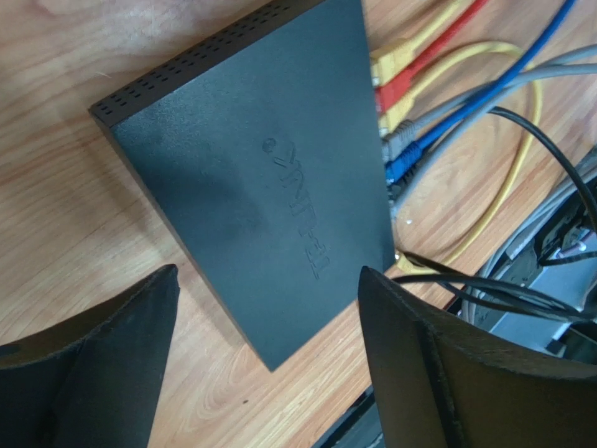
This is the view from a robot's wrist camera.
<question>How far from the camera would you say the spot at <479, 363> is?</question>
<answer>70 mm.</answer>
<question>Distance from camera to the spot at <355, 55> minus distance to the spot at <23, 364>: what is it?</question>
<answer>95 mm.</answer>
<question>does the spot at <522, 94> sit further than 500 mm away from the lens
(Y/N)</question>
<answer>N.</answer>
<question>Estimate depth: the spot at <135, 121>.</question>
<answer>112 mm.</answer>
<question>I'm trying to figure out if the spot at <248, 70> or the spot at <112, 419> is closer to the camera. Which?</question>
<answer>The spot at <112, 419>.</answer>
<question>How far apart are the spot at <23, 364> and the spot at <522, 94> in real space, point to point?</question>
<answer>344 mm.</answer>
<question>What is the true 3D distance from the spot at <355, 55> to the spot at <248, 70>?</question>
<answer>47 mm.</answer>
